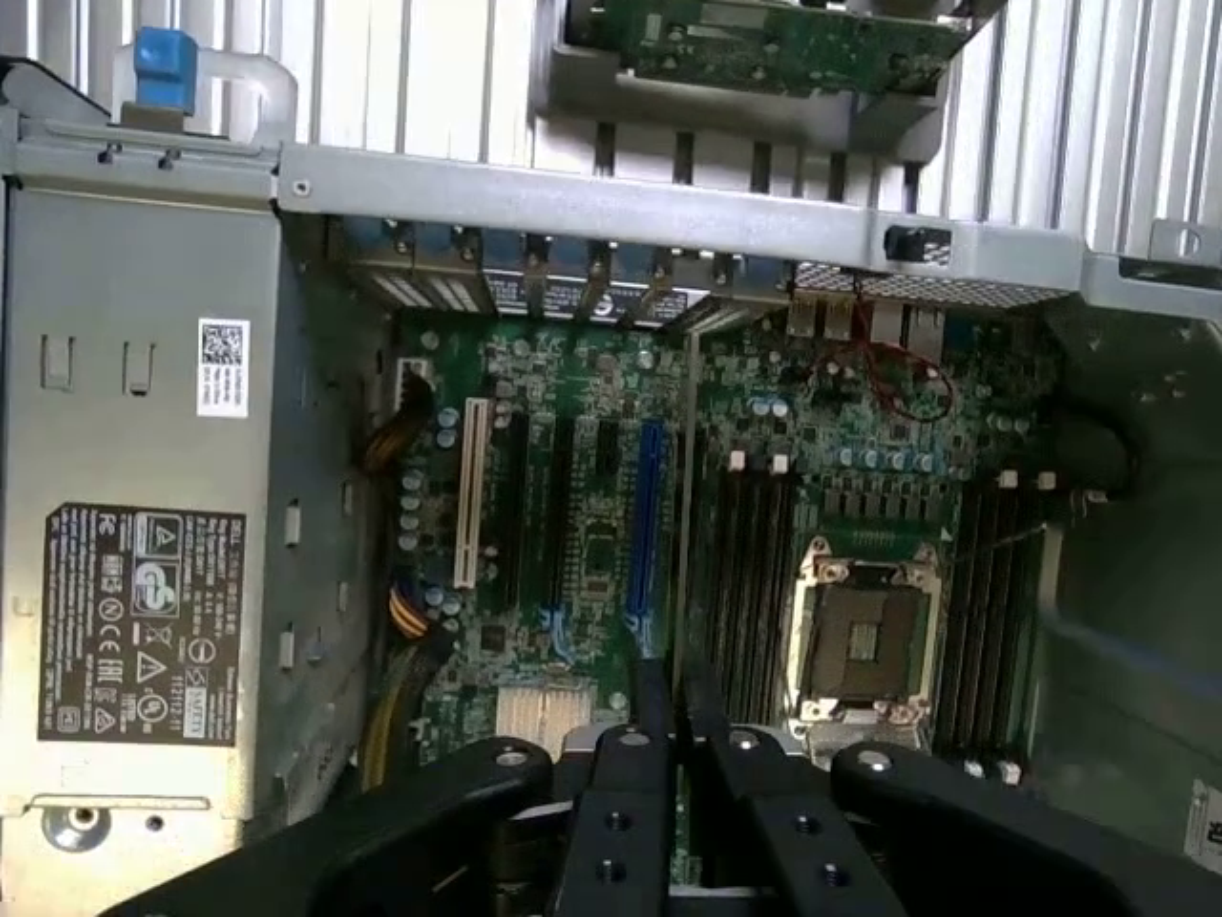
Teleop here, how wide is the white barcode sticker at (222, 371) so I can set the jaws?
0.013 metres.
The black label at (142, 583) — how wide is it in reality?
0.050 metres.
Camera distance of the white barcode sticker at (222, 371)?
0.197 metres.
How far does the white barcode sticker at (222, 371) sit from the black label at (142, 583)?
0.061 metres.
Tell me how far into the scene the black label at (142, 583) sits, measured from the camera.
0.199 metres.
